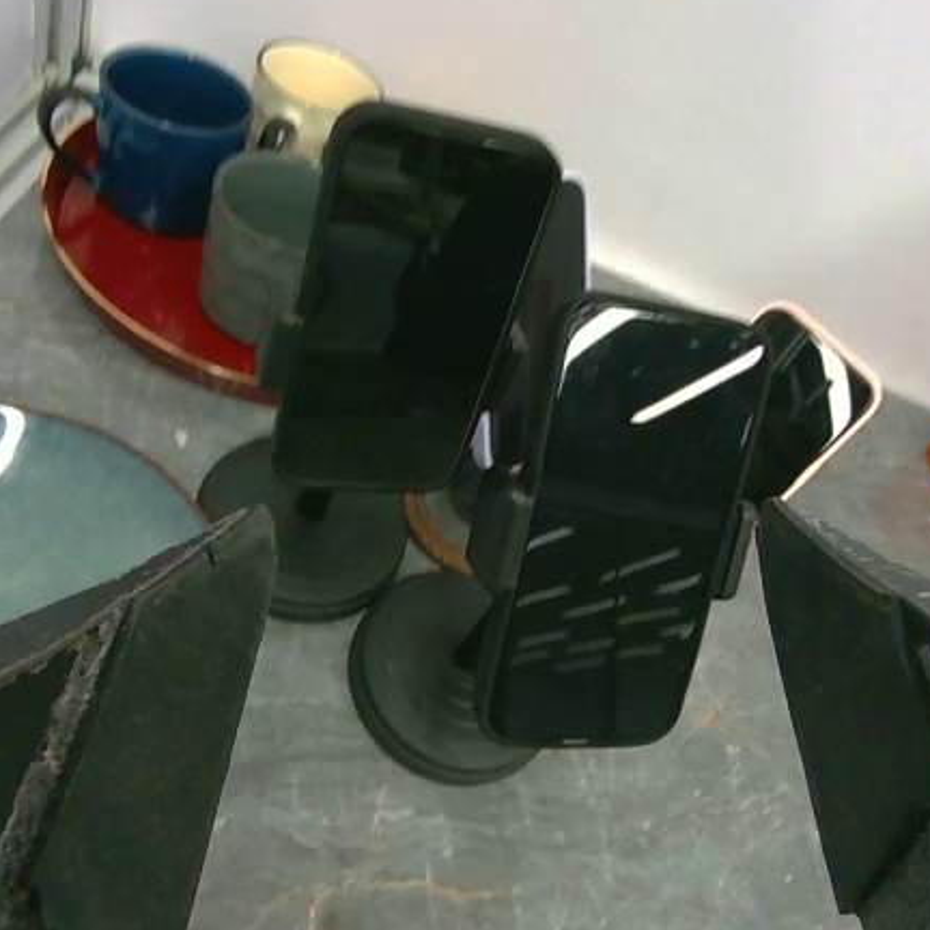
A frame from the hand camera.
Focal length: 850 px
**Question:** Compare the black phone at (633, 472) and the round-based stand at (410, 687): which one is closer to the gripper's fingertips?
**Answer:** black phone

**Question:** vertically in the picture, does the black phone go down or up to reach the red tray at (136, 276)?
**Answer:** up

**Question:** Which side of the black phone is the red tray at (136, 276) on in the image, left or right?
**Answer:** left

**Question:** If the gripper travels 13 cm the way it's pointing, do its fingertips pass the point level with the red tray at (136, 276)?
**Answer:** No.

